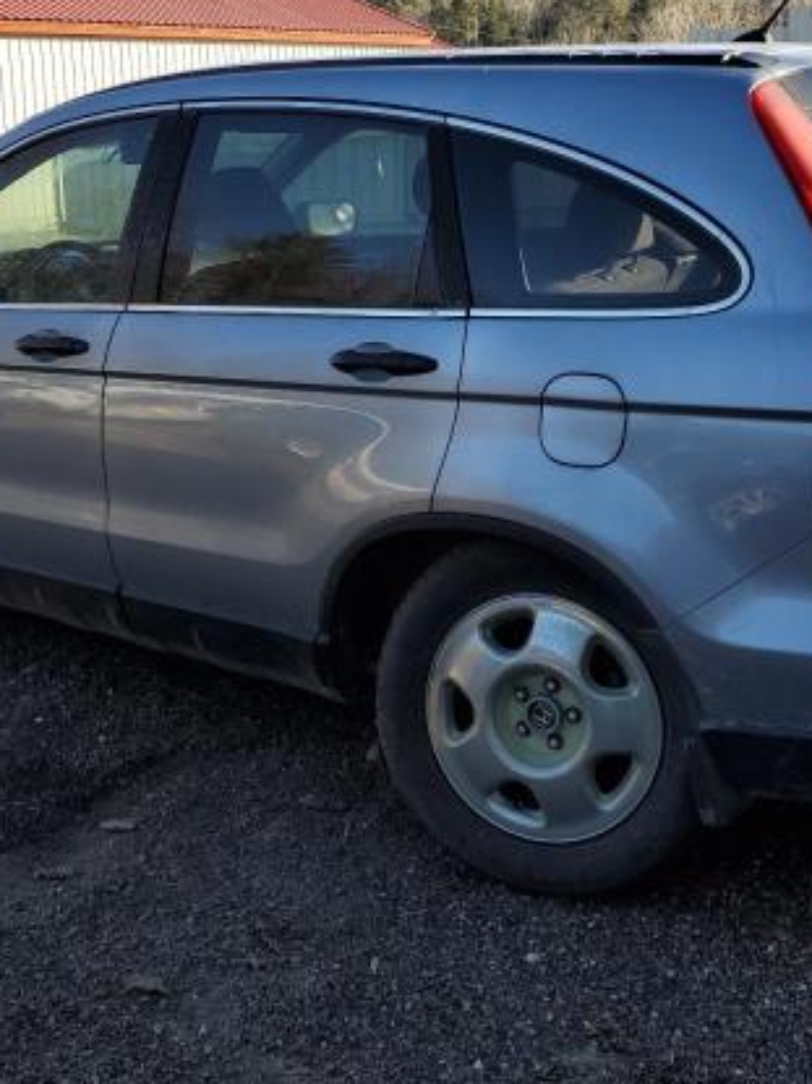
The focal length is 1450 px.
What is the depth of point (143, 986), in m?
2.910
